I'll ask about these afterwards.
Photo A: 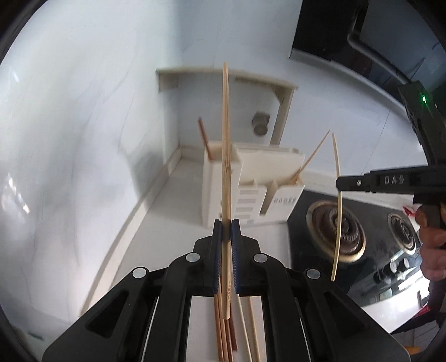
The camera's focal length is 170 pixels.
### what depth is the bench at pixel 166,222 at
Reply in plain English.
About 36.5 centimetres from the camera.

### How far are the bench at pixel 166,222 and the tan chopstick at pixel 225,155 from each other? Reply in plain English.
I get 28.9 centimetres.

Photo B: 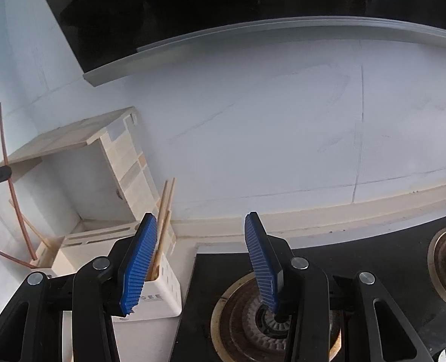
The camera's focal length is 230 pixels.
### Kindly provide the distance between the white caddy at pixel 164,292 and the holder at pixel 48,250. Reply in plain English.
Just about 21.1 centimetres.

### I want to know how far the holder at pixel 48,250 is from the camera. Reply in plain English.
Estimated at 30.2 centimetres.

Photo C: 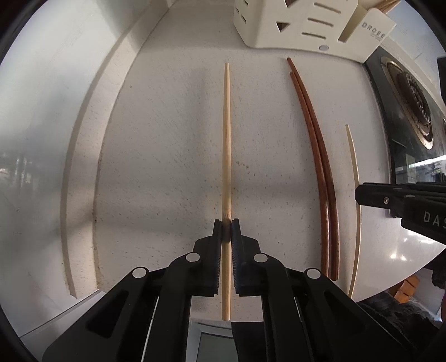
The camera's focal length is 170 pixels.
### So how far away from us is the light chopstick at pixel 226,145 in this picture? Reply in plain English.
Around 14.2 centimetres.

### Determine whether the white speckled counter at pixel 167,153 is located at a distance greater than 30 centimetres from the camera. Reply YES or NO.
NO.

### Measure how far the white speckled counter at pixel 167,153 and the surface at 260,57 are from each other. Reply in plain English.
It's about 15.5 centimetres.

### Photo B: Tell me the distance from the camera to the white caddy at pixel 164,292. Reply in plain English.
30.5 centimetres or so.

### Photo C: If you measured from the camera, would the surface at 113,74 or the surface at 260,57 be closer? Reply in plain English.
The surface at 113,74, it seems.

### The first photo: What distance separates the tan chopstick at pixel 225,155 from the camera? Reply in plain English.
13.2 centimetres or so.

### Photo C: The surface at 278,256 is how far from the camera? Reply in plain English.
Around 14.0 centimetres.

